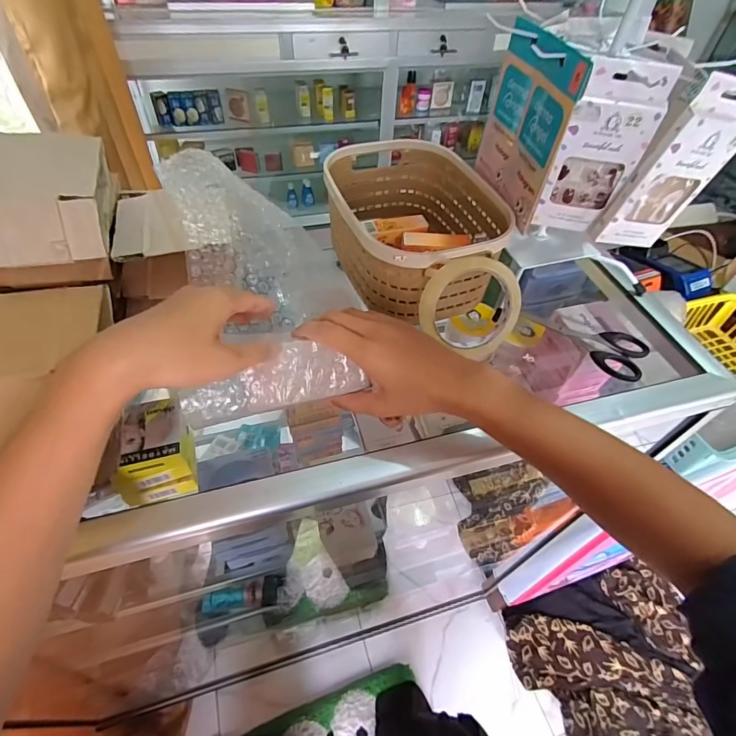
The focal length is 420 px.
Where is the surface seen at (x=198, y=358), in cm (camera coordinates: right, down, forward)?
(-10.5, -0.6, 26.5)

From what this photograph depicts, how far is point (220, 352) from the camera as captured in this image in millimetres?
275

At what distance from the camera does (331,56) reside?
1476 millimetres

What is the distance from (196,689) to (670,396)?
1136 millimetres

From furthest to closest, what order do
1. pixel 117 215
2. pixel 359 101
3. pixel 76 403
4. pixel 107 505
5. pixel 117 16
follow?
pixel 359 101, pixel 117 16, pixel 107 505, pixel 117 215, pixel 76 403

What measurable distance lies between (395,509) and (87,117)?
4.100 ft

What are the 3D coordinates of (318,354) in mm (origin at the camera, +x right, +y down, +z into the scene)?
(-40, -11, 344)

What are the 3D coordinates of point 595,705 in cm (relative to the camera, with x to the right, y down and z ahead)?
(56.9, 84.7, 106.5)

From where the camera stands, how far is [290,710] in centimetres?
105.1

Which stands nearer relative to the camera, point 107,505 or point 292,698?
point 107,505

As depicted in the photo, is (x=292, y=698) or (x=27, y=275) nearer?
(x=27, y=275)

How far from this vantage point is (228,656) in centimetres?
102.0

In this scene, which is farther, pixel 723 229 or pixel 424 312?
pixel 723 229

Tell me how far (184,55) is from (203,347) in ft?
5.542

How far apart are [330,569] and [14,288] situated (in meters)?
1.080

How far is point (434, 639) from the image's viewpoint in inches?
45.11

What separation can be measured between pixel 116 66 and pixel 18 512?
1.380m

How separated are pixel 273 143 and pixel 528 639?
189.2cm

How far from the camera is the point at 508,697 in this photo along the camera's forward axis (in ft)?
3.507

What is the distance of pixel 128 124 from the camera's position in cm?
116.7

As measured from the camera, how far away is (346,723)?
1.007 metres

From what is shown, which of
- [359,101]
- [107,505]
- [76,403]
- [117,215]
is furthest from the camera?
[359,101]

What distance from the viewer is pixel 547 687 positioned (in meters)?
1.088
